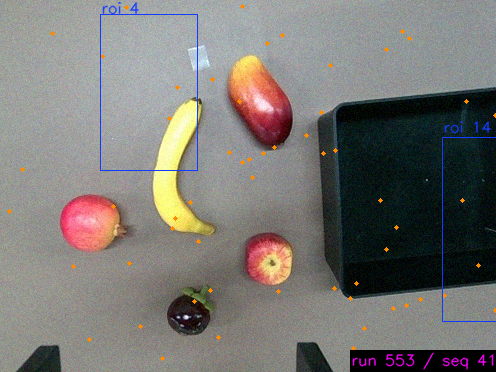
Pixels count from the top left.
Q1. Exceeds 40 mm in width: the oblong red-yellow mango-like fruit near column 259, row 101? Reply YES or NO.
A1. YES

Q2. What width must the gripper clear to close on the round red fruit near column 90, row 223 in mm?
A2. 78 mm

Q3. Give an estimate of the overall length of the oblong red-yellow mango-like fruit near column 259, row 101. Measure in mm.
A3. 114 mm

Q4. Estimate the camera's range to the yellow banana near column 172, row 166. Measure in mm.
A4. 531 mm

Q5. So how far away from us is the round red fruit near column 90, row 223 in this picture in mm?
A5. 511 mm

